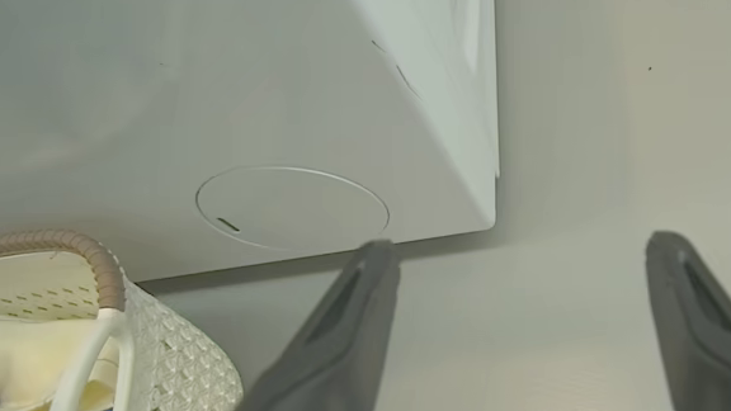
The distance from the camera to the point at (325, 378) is eight centimetres.
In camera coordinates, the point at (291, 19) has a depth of twenty-five centimetres.
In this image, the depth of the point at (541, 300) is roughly thirty-eight centimetres.
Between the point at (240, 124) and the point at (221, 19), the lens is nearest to the point at (221, 19).
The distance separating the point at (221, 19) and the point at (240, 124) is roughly seven centimetres.
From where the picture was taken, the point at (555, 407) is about thirty-five centimetres away.
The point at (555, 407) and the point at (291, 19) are twenty-five centimetres apart.
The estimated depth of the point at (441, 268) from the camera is forty-two centimetres.
